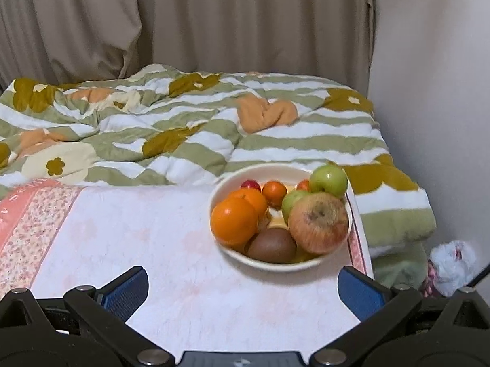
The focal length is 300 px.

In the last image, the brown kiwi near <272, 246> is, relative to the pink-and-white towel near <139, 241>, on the right.
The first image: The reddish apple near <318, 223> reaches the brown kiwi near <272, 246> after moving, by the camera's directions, 4.9 cm to the left, 2.9 cm down and 2.7 cm forward.
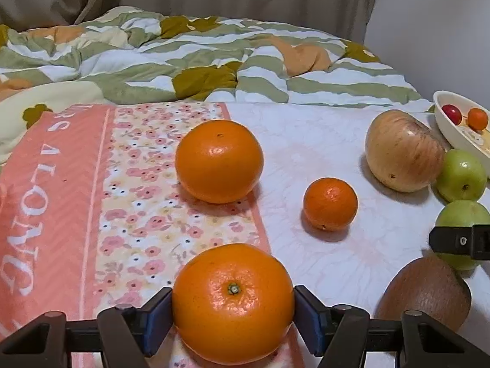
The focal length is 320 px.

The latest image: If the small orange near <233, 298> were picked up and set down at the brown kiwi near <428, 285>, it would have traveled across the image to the right.
